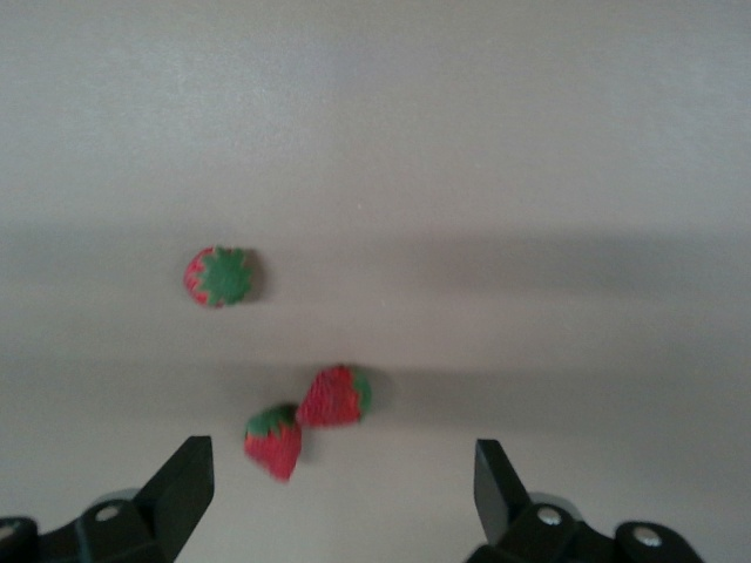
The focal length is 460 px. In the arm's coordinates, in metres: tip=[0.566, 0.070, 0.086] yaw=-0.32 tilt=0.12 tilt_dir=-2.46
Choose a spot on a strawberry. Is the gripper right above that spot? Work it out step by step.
Strawberry: at (337, 399)
Where the gripper would land: (367, 357)
Error right in the picture ≈ -0.014 m
Error up in the picture ≈ -0.014 m
Picture right, in the arm's axes = (cos(yaw), sin(yaw)) = (cos(-0.32), sin(-0.32)) = (0.949, -0.315)
Picture up, in the arm's axes = (-sin(yaw), cos(yaw)) = (0.315, 0.949)
Move = error right × picture right + error up × picture up = -0.014 × (0.949, -0.315) + (-0.014) × (0.315, 0.949) = (-0.018, -0.009) m
New position = tip + move = (0.566, 0.070) + (-0.018, -0.009) = (0.548, 0.061) m
Distance to move = √((-0.018)² + (-0.009)²) = 0.02012 m
Lined up (within 0.02 m)? 0.02012 ≥ 0.02, so no
